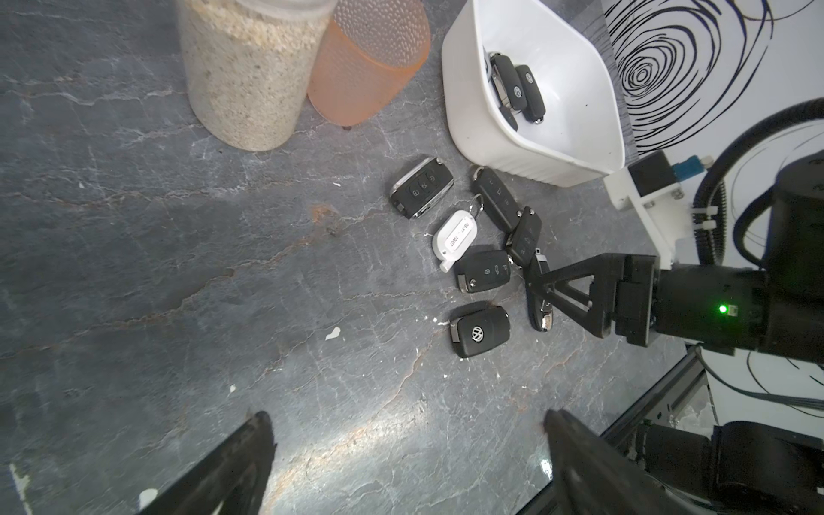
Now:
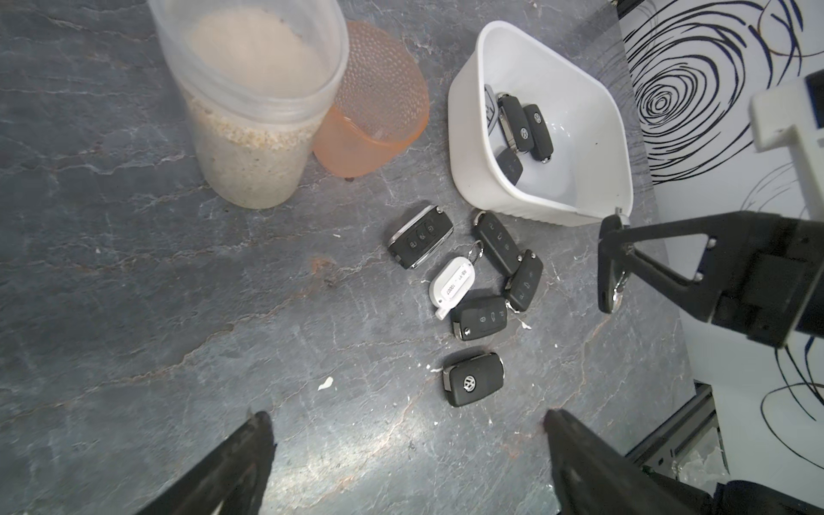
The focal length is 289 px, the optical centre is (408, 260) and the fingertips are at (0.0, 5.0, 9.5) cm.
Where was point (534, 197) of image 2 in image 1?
[537, 145]
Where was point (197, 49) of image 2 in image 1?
out of view
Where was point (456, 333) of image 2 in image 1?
[461, 286]
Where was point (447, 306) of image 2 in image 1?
[452, 258]
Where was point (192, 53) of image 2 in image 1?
out of view
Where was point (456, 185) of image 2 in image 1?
[454, 139]
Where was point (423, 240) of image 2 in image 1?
[425, 189]
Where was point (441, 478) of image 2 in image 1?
[453, 431]
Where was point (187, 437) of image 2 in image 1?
[189, 386]
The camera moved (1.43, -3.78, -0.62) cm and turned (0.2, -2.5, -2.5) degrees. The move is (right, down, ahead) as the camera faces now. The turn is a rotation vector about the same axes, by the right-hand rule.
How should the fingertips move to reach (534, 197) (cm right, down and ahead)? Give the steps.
Match in image 1: (537, 145)
Lens distortion: small
Corrected for the turn = (537, 145) rotated by (-0.2, 2.5, 2.5) degrees = (557, 150)
Parallax in y = 150 - 197 = -47 px
Pixels from centre = 150 - 260 = -110 px
Depth = (focal length × move down - pixels from centre × move ahead) / parallax = (289 × (-3.78) - (-110) × (-0.62)) / (-47) = (-1092.42 - 68.2) / (-47) = -1160.62 / (-47) = 24.7 cm
Right of the camera ≈ 10.9 cm
Down from the camera ≈ -5.0 cm
From the fingertips = (right, down, depth) - fingertips = (10.9, -5.0, 24.7) - (0.0, 5.0, 9.5) = (10.9, -10.0, 15.2) cm
Between the fingers? no
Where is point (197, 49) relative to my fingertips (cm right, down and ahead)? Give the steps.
Match in image 1: out of view, so can't triangulate
Depth by eye ≈ 9.1 cm
Right of the camera ≈ -6.7 cm
Down from the camera ≈ -6.2 cm
From the fingertips = (right, down, depth) - fingertips = (-6.7, -6.2, 9.1) - (0.0, 5.0, 9.5) = (-6.7, -11.2, -0.4) cm
Between the fingers? no
